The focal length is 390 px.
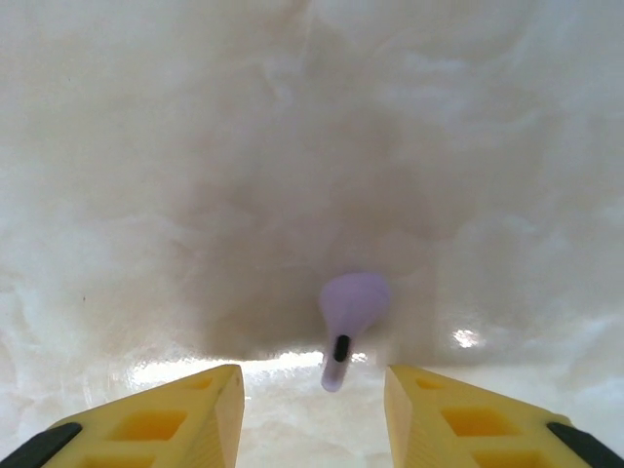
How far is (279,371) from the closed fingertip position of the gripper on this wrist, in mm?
13

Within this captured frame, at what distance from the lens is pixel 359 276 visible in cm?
9.4

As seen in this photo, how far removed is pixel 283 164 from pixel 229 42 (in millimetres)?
28

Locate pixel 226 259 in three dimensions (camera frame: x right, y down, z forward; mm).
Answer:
(-21, 5, 94)

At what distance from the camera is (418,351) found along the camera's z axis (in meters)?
0.099

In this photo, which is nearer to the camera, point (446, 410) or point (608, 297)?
point (446, 410)

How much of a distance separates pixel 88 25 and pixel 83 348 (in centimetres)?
7.9

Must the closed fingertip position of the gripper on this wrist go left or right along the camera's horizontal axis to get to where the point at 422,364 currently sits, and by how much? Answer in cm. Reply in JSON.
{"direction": "right", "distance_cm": 2.8}

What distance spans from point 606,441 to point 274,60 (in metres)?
0.131

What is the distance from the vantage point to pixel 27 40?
8.3 centimetres

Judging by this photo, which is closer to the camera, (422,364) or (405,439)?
(405,439)

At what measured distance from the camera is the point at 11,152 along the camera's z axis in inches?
3.51

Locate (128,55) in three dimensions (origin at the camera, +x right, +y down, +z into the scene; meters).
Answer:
(-0.040, -0.040, 0.083)

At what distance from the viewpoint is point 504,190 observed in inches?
3.44

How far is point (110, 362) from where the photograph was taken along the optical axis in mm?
103

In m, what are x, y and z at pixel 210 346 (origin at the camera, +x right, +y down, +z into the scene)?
(-0.027, 0.029, 0.101)

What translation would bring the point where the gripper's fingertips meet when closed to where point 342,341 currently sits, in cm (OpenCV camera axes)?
(0.7, -0.9, 0.4)

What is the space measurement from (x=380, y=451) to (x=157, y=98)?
108mm

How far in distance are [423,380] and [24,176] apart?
10.3 centimetres

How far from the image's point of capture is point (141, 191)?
0.091 m

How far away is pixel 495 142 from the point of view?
0.085 meters

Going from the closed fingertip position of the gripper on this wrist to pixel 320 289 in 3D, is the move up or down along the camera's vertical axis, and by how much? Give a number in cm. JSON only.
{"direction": "up", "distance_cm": 2.3}

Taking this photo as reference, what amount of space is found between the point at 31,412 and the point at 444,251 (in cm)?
12.2

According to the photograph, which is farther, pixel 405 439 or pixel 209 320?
pixel 209 320

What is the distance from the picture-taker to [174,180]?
0.294 ft
